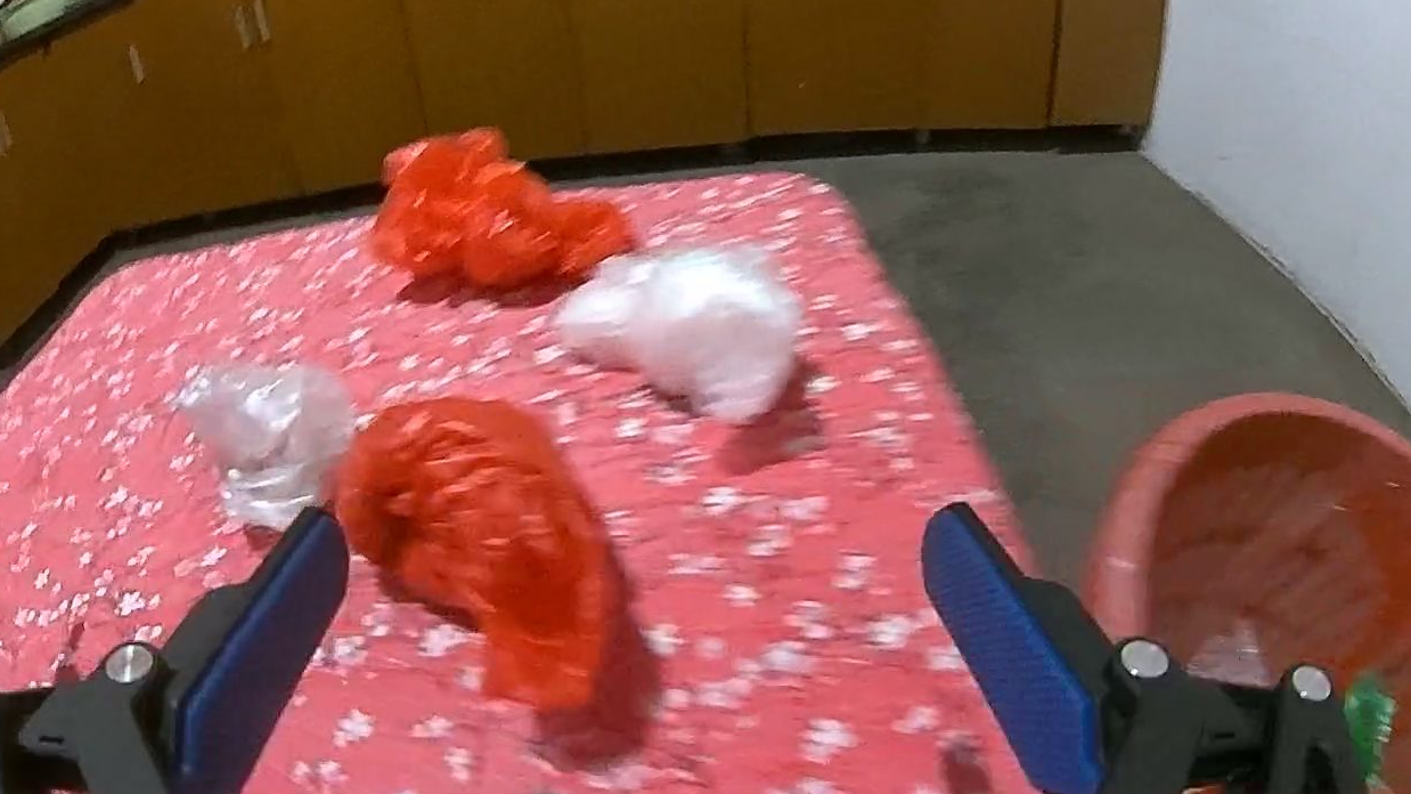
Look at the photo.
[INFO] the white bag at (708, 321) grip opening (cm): 5
